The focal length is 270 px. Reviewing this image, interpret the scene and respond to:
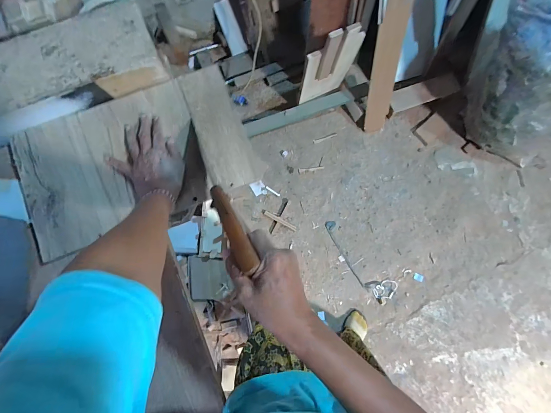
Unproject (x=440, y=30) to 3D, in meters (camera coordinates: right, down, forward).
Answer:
(0.732, -0.784, 1.185)

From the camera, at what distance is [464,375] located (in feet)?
3.589

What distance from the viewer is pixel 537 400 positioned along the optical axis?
3.498 feet

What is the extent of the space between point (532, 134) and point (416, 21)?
677mm

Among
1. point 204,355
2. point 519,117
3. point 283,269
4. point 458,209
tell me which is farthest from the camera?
point 458,209

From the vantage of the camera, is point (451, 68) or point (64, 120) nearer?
point (64, 120)

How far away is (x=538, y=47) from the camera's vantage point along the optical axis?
833mm

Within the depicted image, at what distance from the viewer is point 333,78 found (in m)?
1.112

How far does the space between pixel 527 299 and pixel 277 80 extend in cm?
147.9

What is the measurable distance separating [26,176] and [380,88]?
1.145 m

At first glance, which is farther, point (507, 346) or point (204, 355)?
point (507, 346)

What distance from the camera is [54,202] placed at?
1.427ft

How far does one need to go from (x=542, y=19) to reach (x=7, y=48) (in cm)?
132.5

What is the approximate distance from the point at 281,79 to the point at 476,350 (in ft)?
4.836

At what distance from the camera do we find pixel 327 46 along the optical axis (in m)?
0.900

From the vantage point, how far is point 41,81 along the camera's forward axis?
0.414 metres

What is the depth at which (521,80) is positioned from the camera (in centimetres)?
91.7

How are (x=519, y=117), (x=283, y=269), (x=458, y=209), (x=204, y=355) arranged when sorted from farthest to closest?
(x=458, y=209) > (x=519, y=117) > (x=204, y=355) > (x=283, y=269)

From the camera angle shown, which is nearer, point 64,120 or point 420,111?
point 64,120

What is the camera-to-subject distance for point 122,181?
0.441 m

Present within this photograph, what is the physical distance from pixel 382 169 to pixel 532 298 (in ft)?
2.707

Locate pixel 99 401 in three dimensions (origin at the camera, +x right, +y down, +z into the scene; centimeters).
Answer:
(-8.9, 9.9, 13.5)

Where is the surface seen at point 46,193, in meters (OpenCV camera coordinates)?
(-0.376, -0.021, 0.438)
